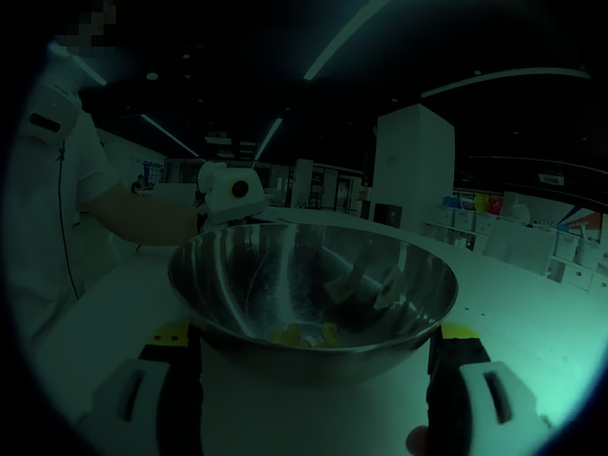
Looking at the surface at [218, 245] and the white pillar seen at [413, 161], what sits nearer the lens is the surface at [218, 245].
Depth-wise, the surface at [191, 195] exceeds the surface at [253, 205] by 78.3 centimetres.
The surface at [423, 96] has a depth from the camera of 222.3 centimetres.
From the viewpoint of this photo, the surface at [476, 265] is 49.8 centimetres away.
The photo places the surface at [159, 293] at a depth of 21.4 centimetres.
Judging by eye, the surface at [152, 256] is 32.7 centimetres from the camera.
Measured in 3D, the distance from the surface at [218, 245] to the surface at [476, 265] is 72.1 centimetres.
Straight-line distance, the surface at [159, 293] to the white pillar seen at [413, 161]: 292.3 centimetres.
